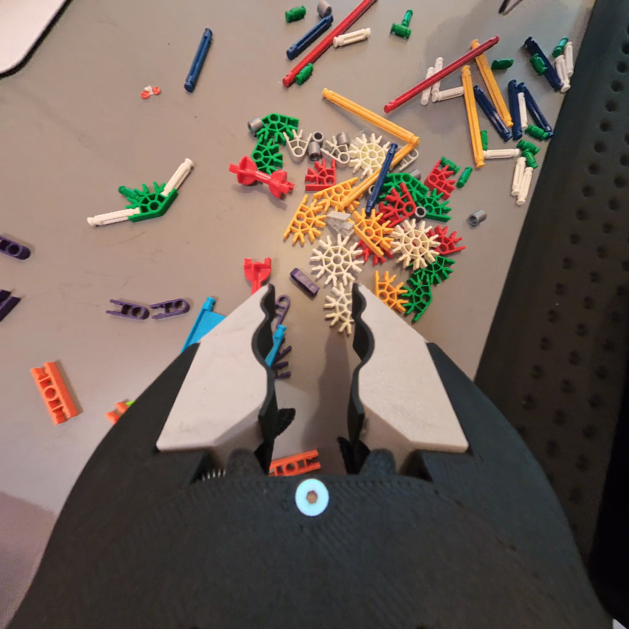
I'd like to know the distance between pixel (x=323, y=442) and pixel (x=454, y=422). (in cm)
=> 13.1
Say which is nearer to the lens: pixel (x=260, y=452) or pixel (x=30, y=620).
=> pixel (x=30, y=620)
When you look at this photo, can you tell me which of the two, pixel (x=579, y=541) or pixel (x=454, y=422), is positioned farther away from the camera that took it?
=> pixel (x=579, y=541)
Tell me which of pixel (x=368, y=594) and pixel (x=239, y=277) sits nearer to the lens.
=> pixel (x=368, y=594)
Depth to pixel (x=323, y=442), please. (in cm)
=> 17.9
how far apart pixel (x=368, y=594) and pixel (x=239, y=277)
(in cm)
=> 17.7
